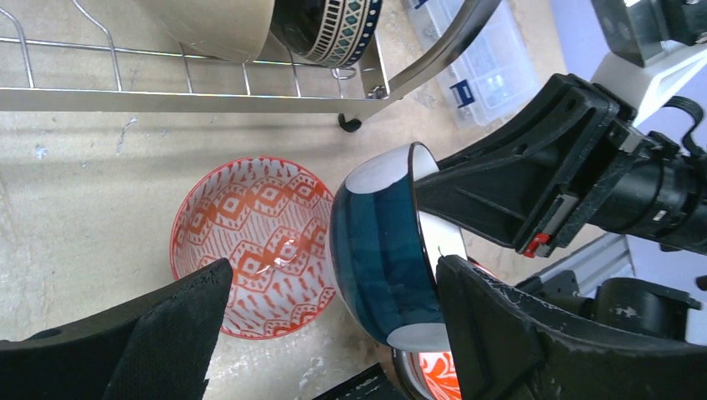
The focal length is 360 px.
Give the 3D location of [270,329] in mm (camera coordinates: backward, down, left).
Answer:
(-233, 82, 58)

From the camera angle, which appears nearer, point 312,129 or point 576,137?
point 576,137

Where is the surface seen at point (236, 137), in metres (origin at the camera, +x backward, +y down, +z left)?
(-0.287, -0.053, 0.098)

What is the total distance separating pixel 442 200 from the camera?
0.232 metres

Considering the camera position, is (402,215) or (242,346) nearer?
(402,215)

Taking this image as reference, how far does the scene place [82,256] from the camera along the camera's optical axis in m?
0.224

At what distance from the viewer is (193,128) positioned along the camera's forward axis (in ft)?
0.887

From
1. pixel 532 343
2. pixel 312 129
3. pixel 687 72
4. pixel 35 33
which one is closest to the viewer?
pixel 532 343

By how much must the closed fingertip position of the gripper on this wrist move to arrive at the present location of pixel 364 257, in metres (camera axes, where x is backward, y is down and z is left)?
(-0.010, -0.001, -0.010)

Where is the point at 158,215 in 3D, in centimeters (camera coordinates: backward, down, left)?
(-25.0, 0.8, 14.1)

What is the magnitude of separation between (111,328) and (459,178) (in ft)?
0.626

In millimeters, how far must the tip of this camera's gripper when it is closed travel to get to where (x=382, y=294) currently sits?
24

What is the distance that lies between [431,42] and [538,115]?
0.229 m

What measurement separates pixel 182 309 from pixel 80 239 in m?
0.170

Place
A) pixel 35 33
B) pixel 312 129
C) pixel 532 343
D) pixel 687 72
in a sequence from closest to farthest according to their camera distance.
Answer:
1. pixel 532 343
2. pixel 687 72
3. pixel 35 33
4. pixel 312 129

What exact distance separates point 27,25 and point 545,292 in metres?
0.560

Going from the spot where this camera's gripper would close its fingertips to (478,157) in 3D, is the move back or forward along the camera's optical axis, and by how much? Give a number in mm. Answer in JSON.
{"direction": "forward", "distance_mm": 73}

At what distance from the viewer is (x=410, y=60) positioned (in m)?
0.404

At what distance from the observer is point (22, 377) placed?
5.8 cm

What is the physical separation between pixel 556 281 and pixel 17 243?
21.54 inches

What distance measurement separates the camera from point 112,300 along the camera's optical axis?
23.0cm

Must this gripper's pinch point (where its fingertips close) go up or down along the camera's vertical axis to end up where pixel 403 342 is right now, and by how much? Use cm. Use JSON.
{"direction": "down", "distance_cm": 3.9}

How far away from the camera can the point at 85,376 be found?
0.070 m

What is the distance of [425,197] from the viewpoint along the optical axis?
233 mm

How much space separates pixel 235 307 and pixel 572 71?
0.655 m

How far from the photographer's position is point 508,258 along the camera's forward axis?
1.472ft

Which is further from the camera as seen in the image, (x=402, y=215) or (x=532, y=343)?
(x=402, y=215)
